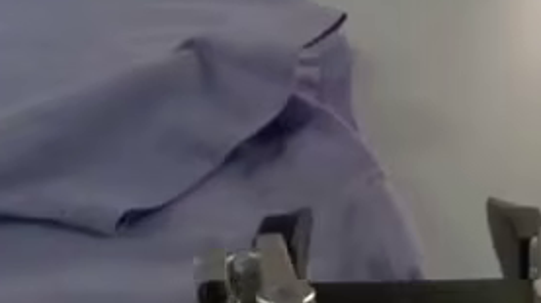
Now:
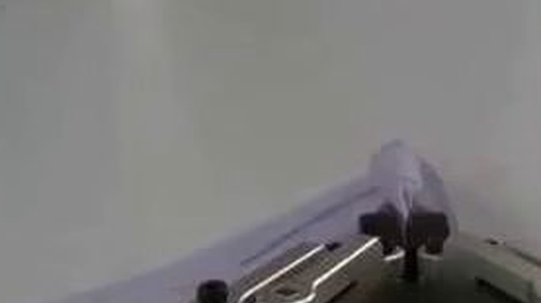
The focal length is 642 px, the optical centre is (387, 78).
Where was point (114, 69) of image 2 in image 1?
out of view
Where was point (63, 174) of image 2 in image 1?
out of view
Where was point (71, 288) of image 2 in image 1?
[20, 12]
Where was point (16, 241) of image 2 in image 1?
out of view
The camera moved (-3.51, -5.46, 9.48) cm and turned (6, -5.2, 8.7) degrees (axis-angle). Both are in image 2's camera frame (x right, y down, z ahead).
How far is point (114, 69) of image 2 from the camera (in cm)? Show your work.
In image 1: out of view, so can't triangulate
Estimated depth: about 39.6 cm
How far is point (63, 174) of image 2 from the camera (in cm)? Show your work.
In image 1: out of view, so can't triangulate
Estimated depth: about 31.0 cm
